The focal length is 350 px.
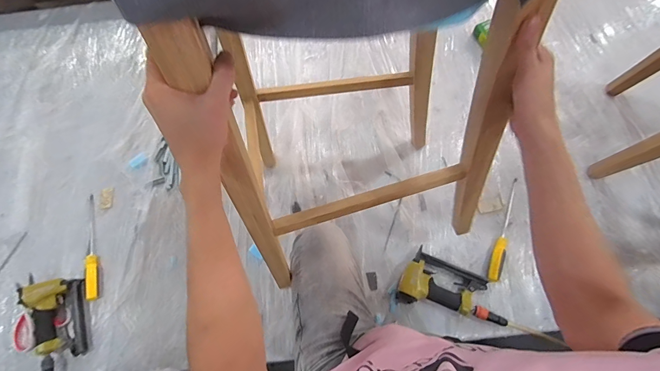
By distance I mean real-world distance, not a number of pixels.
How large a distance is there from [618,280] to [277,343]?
69.6 cm

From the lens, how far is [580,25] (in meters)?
1.070

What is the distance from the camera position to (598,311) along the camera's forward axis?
1.233 feet

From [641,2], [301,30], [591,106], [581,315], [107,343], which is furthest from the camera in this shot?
[641,2]

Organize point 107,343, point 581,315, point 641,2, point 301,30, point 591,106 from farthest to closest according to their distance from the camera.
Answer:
1. point 641,2
2. point 591,106
3. point 107,343
4. point 581,315
5. point 301,30

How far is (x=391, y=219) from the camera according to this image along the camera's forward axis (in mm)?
912

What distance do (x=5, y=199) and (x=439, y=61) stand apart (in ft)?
4.333

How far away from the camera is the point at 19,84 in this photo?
1.105m

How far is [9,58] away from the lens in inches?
45.19

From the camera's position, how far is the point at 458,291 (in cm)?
84.1

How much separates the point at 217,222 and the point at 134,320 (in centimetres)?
66.8

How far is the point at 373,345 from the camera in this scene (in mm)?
534

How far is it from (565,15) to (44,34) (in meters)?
1.703

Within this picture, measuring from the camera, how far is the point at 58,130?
3.380 feet

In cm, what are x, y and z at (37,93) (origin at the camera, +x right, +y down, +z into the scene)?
(-92.1, -29.0, 108.9)

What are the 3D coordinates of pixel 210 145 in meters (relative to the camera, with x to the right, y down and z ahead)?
(-0.119, -0.040, 0.346)

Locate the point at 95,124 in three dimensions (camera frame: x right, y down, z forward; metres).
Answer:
(-0.711, -0.184, 1.048)

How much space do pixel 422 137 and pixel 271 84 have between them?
488 millimetres

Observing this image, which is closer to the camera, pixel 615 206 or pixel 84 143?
pixel 615 206

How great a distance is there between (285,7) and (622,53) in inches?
49.14

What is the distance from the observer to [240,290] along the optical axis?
1.248 ft

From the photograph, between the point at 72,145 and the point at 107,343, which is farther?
the point at 72,145

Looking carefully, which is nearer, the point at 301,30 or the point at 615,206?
the point at 301,30
